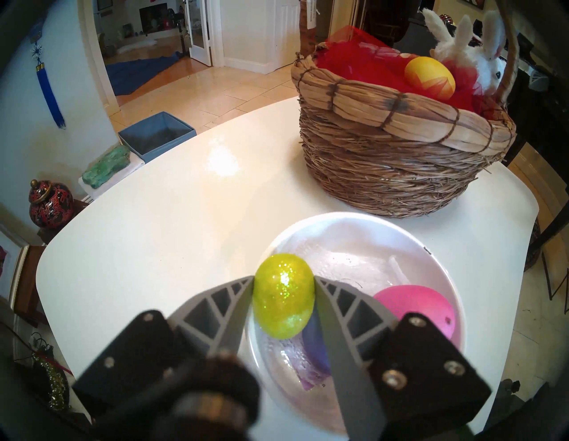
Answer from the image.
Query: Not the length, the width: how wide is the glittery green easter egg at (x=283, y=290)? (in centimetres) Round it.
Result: 3 centimetres.
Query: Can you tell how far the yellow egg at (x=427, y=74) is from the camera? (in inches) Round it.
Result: 7 inches.
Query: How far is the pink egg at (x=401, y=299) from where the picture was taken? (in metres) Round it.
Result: 0.12 metres.
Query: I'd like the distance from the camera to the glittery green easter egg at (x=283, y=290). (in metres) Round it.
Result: 0.10 metres.
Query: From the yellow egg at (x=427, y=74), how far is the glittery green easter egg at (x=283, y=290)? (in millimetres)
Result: 227 millimetres.
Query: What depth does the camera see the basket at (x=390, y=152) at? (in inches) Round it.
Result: 6 inches.
